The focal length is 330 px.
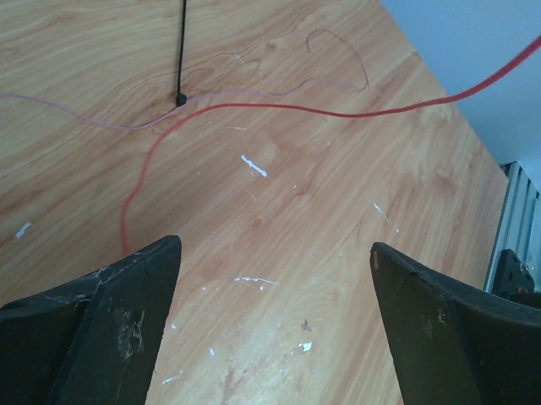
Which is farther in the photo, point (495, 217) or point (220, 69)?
point (495, 217)

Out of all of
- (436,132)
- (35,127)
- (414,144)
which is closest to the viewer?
(35,127)

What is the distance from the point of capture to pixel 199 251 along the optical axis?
0.222 metres

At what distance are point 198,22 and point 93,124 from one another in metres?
0.137

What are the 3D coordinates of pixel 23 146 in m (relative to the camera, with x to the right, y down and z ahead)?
(-0.143, -0.034, 0.185)

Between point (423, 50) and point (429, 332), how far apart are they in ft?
1.897

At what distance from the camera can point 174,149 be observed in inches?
9.24

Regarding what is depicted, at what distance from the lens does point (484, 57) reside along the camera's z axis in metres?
0.509

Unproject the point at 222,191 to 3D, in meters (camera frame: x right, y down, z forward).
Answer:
(-0.039, -0.011, 0.245)

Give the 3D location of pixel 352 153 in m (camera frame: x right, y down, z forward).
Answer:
(0.078, -0.054, 0.339)

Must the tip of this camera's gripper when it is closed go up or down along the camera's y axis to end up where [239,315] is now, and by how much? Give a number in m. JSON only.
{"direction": "down", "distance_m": 0.056}

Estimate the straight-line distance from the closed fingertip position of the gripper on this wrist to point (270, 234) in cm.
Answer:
10.8

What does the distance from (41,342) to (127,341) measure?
0.125 feet

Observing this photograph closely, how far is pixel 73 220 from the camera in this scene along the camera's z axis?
0.187m

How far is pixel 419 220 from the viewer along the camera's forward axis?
0.369m

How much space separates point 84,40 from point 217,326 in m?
0.213

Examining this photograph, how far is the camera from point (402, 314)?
110 mm

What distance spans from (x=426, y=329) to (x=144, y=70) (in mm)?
242

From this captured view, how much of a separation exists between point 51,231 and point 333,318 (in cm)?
20.5

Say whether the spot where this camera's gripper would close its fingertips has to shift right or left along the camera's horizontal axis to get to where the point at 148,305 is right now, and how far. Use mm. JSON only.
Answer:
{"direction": "left", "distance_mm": 43}

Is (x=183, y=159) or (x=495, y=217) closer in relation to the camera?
(x=183, y=159)

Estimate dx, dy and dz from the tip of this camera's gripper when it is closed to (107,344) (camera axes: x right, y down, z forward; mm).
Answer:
(-44, 19, -62)

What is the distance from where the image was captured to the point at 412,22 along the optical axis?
1.736 feet

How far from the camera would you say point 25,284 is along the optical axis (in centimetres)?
16.8

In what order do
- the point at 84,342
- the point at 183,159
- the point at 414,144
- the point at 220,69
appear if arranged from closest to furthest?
the point at 84,342, the point at 183,159, the point at 220,69, the point at 414,144

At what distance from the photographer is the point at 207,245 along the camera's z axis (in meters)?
0.227

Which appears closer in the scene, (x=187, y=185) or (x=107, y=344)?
(x=107, y=344)
